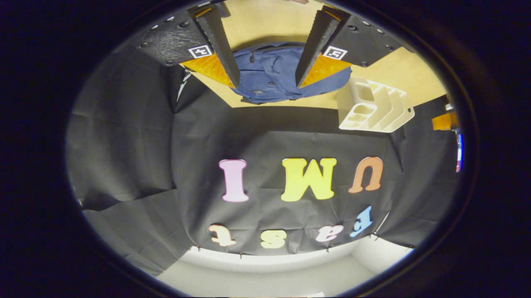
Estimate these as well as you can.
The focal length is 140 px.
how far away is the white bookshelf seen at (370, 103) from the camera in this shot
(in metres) Roughly 0.361 meters
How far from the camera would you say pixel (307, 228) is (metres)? Roughly 0.731 meters
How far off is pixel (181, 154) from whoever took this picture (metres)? Roughly 0.722 meters
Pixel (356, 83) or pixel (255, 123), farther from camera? Pixel (255, 123)
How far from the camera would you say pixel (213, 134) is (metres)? Roughly 0.797 meters
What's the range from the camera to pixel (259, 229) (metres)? Roughly 0.754 meters
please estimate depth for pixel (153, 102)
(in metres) Roughly 0.543 meters
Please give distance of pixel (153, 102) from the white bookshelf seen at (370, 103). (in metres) Roughly 1.020 meters
